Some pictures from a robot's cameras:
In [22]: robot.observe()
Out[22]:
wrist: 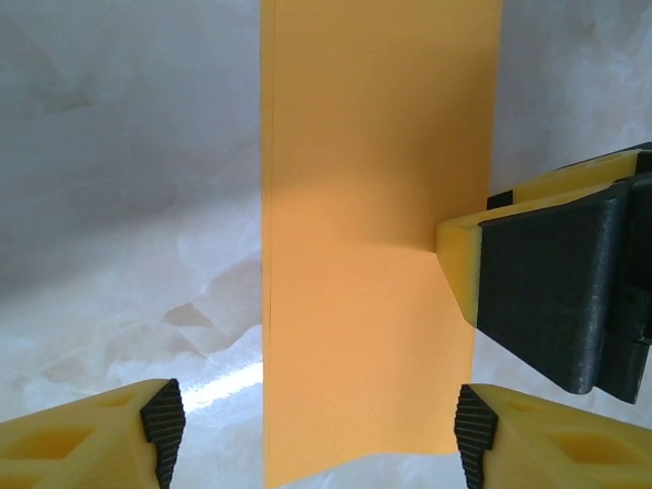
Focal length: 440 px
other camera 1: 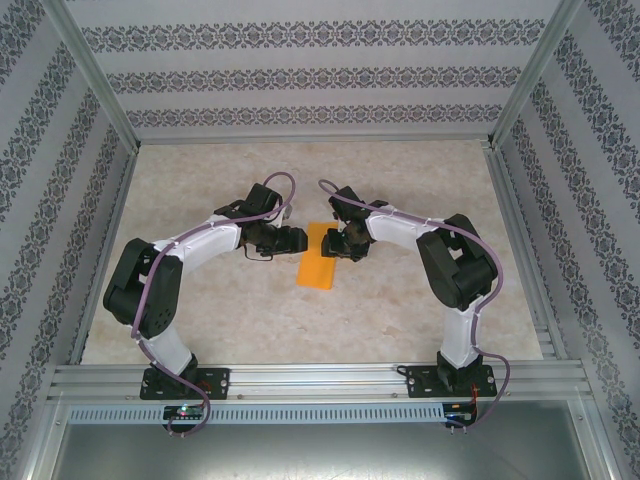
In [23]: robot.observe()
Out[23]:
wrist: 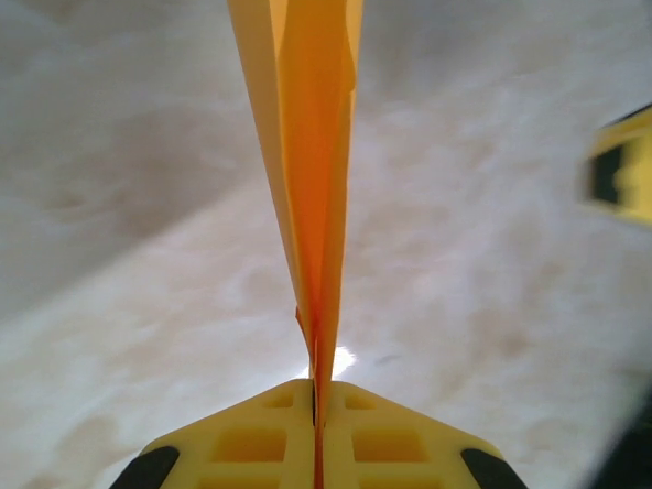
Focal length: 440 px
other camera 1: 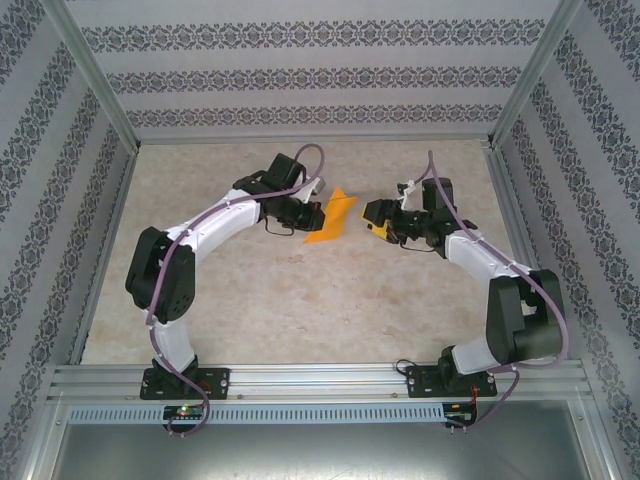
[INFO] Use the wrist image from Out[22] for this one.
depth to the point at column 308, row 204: 0.156m.
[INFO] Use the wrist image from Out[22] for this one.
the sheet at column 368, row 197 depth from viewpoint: 0.168m.
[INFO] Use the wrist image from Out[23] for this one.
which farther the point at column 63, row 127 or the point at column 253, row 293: The point at column 253, row 293.
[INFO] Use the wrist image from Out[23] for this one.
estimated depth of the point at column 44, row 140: 0.173m.
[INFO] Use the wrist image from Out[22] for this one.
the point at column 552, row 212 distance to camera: 0.117m.
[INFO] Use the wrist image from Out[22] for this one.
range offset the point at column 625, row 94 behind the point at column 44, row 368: 0.122m.
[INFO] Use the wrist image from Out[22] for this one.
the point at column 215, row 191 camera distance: 0.138m.
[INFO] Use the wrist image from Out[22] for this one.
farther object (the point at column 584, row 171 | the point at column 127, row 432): The point at column 584, row 171.
